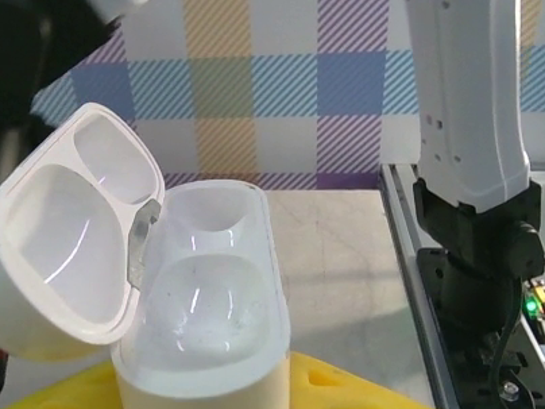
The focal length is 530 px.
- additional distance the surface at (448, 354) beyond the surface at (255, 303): 39.5 cm
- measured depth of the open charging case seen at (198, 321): 6.2 cm
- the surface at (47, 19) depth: 20.3 cm
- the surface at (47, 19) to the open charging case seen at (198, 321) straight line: 18.6 cm
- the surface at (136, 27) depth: 69.8 cm
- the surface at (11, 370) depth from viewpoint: 44.9 cm
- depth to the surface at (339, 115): 74.8 cm
